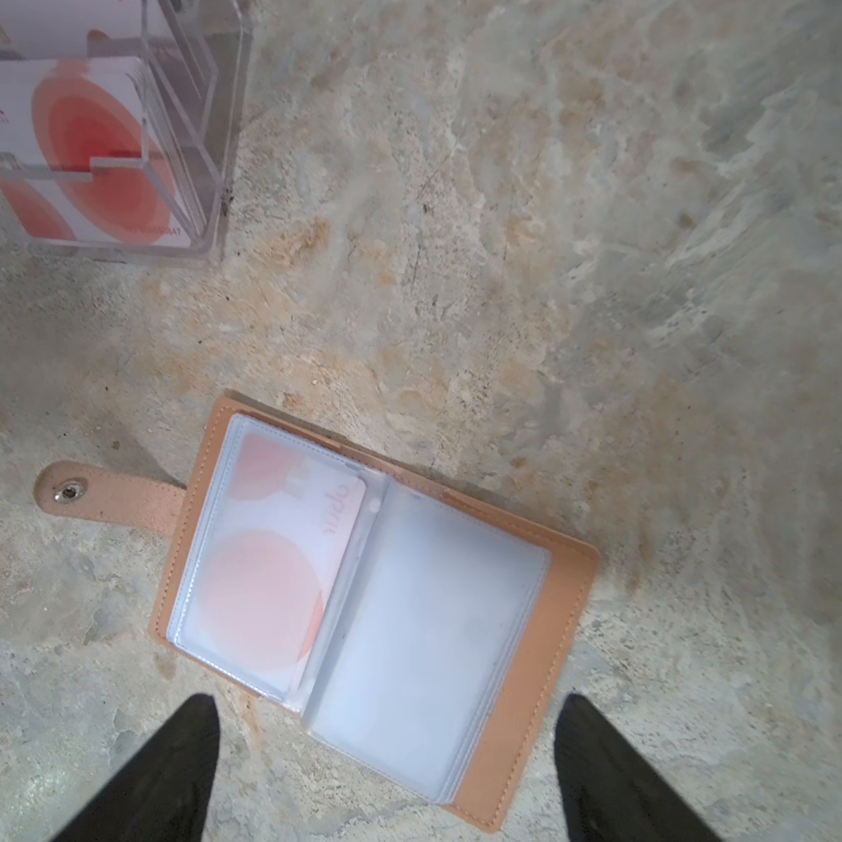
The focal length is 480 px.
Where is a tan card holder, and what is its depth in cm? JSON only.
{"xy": [385, 608], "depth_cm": 18.1}
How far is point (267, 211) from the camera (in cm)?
20.2
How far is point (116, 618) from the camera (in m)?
0.219
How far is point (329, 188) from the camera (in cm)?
19.6
